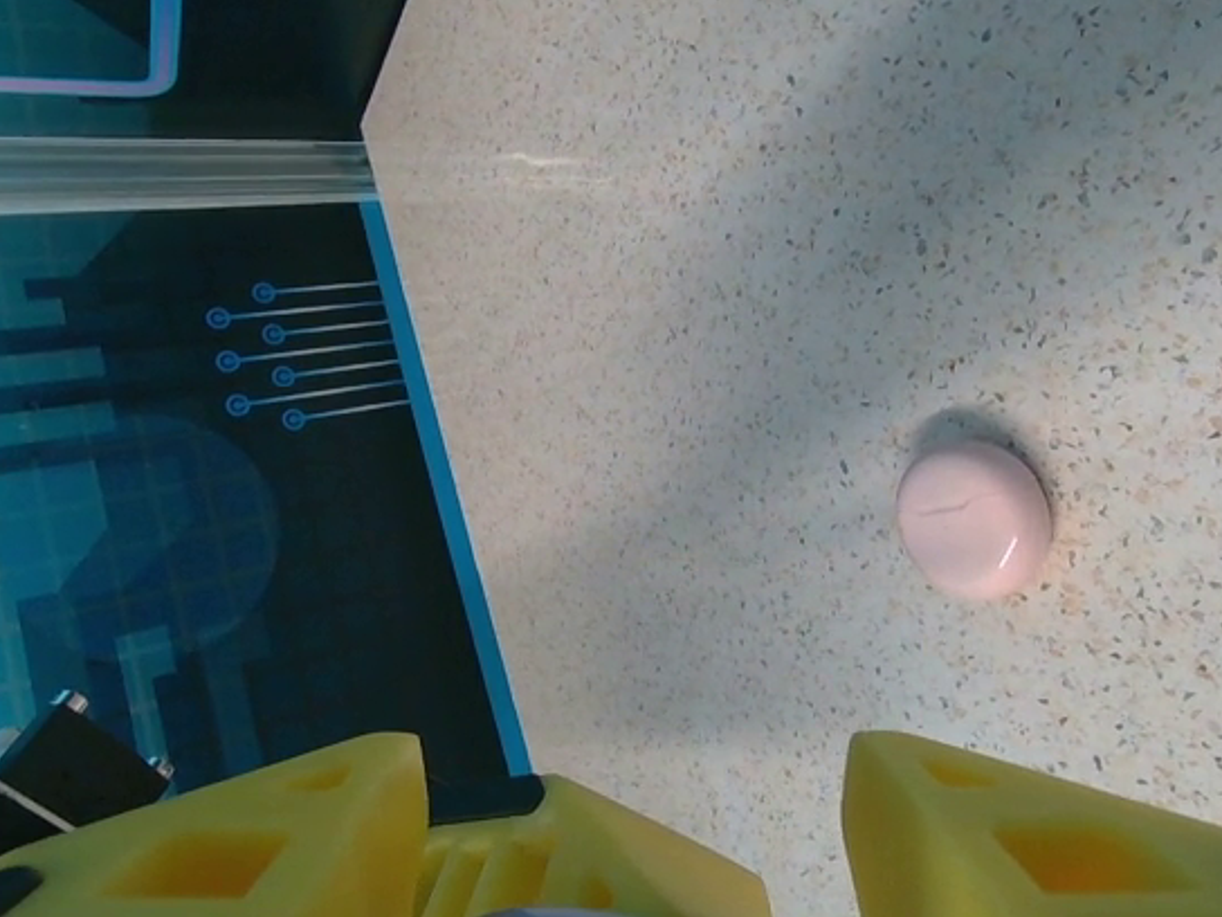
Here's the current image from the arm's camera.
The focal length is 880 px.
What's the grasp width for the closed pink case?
46 millimetres.
